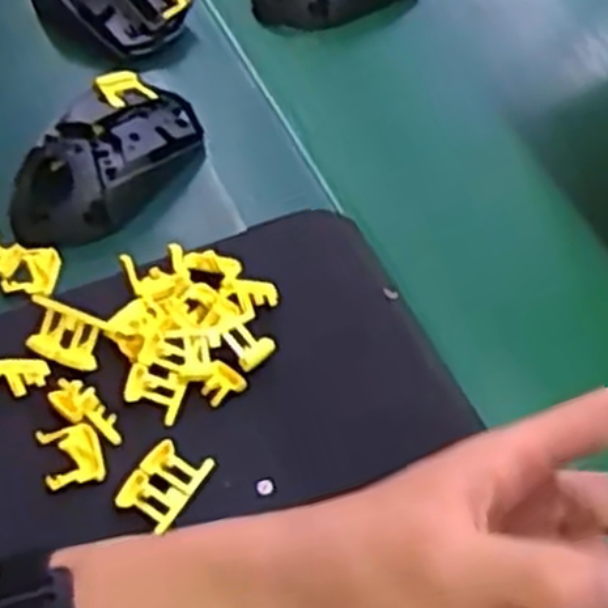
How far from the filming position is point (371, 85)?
2.303ft

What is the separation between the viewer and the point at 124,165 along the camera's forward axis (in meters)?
0.53

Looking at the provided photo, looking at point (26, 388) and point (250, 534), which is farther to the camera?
point (26, 388)

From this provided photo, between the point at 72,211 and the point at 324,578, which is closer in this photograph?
the point at 324,578

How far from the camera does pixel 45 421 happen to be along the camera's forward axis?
0.46m

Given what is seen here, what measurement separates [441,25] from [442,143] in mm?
86

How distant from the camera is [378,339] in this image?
0.49m

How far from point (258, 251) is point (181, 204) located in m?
0.06

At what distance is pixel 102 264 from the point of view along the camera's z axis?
520 mm

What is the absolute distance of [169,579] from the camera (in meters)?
0.34

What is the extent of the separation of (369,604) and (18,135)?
0.36m

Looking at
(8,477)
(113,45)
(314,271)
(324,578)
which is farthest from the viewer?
(113,45)

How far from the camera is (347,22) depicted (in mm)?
667

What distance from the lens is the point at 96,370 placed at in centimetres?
47.3

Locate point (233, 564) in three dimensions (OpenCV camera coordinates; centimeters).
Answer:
(-2.4, 8.9, 33.7)

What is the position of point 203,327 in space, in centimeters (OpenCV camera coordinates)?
(-4.8, 1.1, 47.8)

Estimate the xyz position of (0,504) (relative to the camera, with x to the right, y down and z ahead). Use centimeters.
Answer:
(-13.4, 8.8, 43.7)

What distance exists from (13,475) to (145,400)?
0.07 meters

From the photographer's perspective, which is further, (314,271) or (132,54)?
(132,54)

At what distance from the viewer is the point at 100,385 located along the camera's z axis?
46.5 centimetres

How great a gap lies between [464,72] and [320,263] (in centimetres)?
27.6

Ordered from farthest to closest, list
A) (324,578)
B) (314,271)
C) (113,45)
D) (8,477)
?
(113,45) > (314,271) > (8,477) > (324,578)

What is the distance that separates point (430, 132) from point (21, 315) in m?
0.36
